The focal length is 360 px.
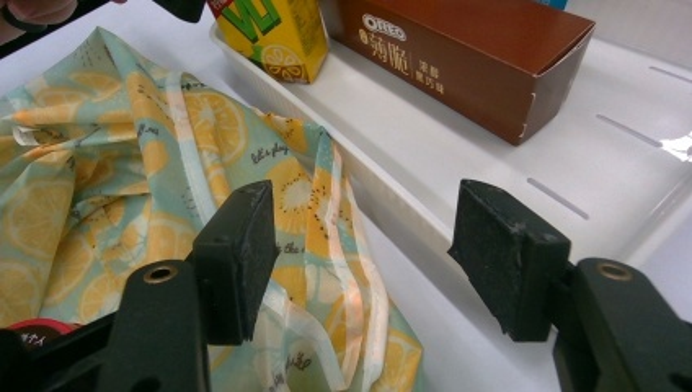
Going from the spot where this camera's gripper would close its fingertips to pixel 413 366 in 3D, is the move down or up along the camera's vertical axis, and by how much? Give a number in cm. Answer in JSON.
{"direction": "down", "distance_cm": 5.8}

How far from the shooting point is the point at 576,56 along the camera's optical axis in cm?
17.9

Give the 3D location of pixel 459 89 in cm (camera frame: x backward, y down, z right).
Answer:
(-21.4, -6.4, 6.9)

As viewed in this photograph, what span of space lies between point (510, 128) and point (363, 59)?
132 millimetres

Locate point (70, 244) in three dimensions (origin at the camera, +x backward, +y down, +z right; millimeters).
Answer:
(-237, 33, -185)

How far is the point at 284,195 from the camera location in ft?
0.616

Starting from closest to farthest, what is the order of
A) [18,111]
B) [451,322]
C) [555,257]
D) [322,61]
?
[555,257]
[451,322]
[18,111]
[322,61]

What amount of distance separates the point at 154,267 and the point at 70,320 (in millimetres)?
199

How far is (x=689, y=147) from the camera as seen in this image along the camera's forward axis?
0.188 meters

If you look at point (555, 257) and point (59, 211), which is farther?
point (59, 211)

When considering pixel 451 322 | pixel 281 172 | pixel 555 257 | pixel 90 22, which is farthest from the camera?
pixel 90 22

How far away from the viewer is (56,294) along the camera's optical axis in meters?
0.221

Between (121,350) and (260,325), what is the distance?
0.073m

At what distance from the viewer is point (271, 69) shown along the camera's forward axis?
275 mm

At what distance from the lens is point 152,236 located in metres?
0.108

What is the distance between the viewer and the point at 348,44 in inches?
11.15

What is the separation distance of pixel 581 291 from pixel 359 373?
0.090m

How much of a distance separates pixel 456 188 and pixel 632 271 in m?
0.137

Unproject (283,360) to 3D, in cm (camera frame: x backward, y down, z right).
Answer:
(-11.6, 5.4, -2.0)

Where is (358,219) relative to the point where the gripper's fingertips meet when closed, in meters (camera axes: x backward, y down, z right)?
(-0.074, 0.006, -0.002)

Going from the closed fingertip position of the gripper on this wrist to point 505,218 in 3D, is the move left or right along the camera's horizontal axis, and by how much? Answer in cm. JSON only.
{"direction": "right", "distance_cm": 2.7}

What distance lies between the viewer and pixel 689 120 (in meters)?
0.197

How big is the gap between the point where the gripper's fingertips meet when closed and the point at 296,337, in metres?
0.048

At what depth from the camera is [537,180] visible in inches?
7.70

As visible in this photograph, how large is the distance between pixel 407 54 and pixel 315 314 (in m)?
0.176

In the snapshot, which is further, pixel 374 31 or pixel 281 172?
pixel 374 31
